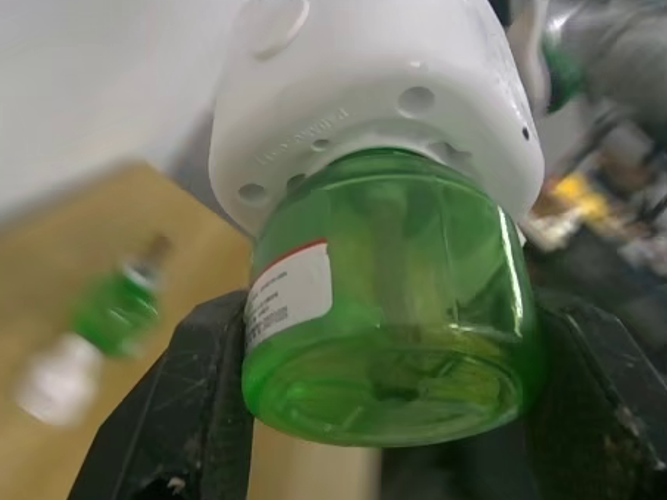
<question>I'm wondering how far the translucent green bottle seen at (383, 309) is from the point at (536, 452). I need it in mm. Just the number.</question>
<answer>32</answer>
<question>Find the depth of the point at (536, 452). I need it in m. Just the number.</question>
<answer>0.078</answer>
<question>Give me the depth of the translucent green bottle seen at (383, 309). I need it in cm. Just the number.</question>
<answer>6.7</answer>
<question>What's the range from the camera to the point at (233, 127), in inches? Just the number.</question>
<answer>3.6</answer>
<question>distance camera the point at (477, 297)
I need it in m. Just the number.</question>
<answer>0.071</answer>
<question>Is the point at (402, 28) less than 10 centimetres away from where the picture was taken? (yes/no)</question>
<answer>Yes.</answer>
